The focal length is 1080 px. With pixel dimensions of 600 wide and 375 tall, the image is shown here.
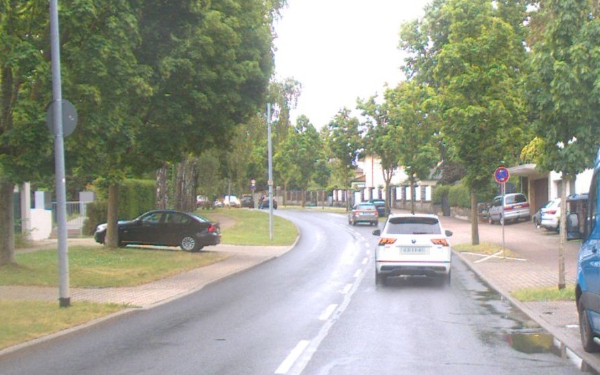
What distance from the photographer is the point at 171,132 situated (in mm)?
37414

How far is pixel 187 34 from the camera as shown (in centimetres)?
2662

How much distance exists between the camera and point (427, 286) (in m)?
25.2

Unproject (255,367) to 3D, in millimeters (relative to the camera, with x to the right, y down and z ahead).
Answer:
(-477, 1859, 11742)

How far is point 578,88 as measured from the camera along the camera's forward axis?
20908 mm

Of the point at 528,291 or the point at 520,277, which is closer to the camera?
the point at 528,291

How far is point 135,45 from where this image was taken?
84.3 feet

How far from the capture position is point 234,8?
33.7m

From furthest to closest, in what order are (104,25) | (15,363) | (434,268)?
(104,25), (434,268), (15,363)

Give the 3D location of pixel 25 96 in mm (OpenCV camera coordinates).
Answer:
(-6568, -2074, 27056)

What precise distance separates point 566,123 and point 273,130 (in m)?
33.1

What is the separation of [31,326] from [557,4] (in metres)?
12.3

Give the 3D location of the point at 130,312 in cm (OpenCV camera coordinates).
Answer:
(-274, 194, 1795)

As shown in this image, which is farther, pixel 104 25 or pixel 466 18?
pixel 466 18

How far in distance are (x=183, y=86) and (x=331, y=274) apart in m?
7.61

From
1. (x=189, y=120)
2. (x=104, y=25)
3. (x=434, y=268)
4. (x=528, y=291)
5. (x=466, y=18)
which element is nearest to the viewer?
(x=528, y=291)

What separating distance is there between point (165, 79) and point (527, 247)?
19230 millimetres

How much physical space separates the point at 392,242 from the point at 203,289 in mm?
4370

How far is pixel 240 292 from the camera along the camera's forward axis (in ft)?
77.3

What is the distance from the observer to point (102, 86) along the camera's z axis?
2568 cm

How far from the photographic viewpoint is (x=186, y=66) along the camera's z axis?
31.9 m

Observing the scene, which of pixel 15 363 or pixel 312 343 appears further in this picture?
pixel 312 343

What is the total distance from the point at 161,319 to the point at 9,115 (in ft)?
34.0
